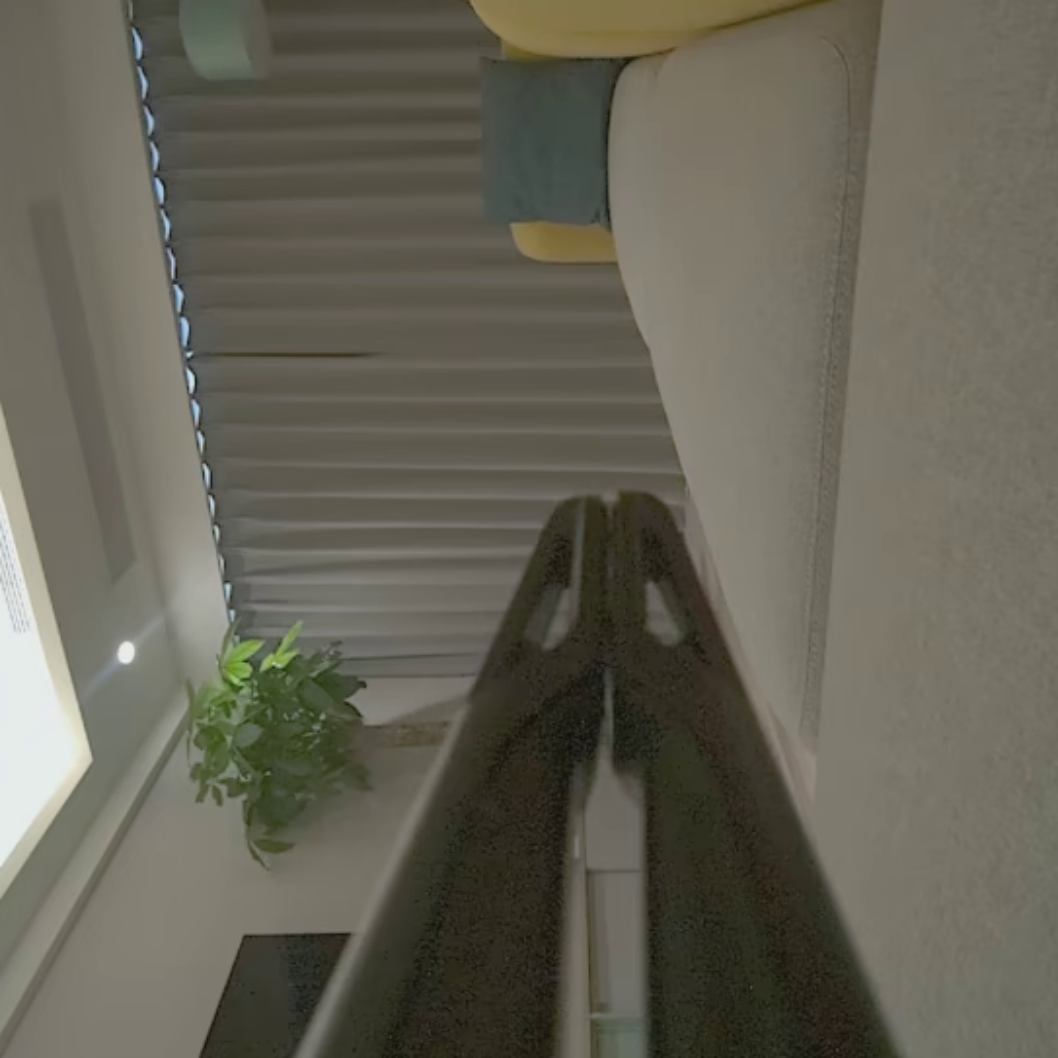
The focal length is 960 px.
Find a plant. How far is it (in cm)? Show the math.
Location: (275, 716)
Opposite edges: (197, 792), (345, 675)
Apparent span = sqrt((345 - 197)**2 + (792 - 675)**2) = 189 px
Actual span ~ 73.8 cm
Depth = focal length * actual span / apparent span = 960 * 73.8 / 189 = 374.9 cm
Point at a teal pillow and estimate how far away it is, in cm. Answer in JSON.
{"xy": [527, 112], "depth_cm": 274.5}
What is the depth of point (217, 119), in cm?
366.9
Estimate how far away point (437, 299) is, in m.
3.90
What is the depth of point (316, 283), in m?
3.88
